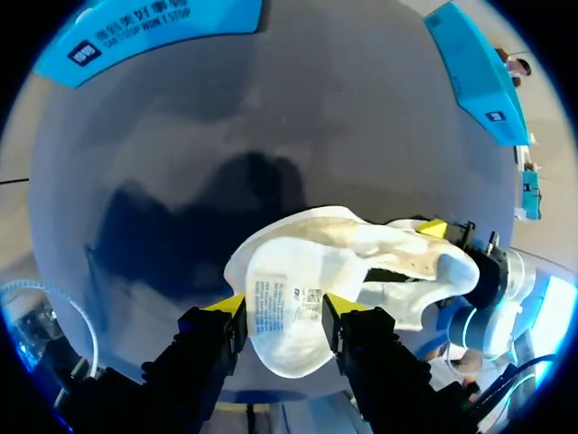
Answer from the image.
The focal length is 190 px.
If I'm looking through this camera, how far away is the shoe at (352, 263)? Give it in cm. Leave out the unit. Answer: 12.3
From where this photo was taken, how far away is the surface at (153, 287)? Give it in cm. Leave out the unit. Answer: 19.4
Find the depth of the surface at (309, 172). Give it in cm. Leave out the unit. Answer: 20.1
